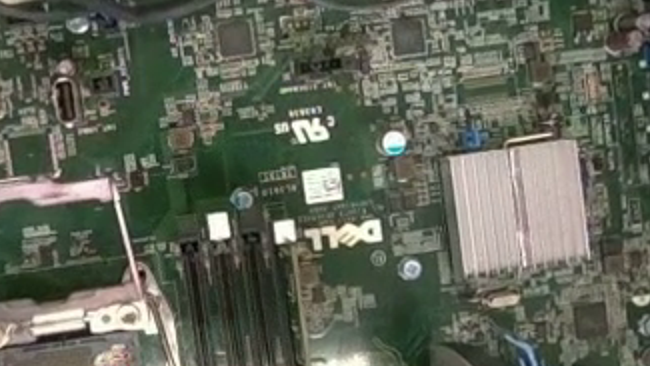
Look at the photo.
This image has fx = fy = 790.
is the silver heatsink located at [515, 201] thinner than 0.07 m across Yes.
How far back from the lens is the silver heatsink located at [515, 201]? The silver heatsink located at [515, 201] sits about 26.7 cm away.
